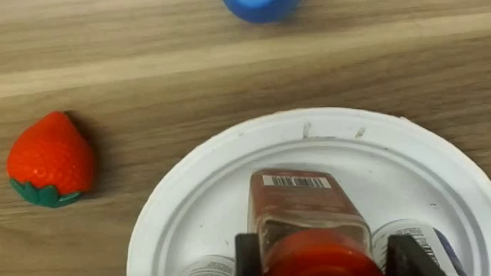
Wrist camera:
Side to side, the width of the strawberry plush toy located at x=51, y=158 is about 4 cm.
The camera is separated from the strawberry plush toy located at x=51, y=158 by 25 cm.
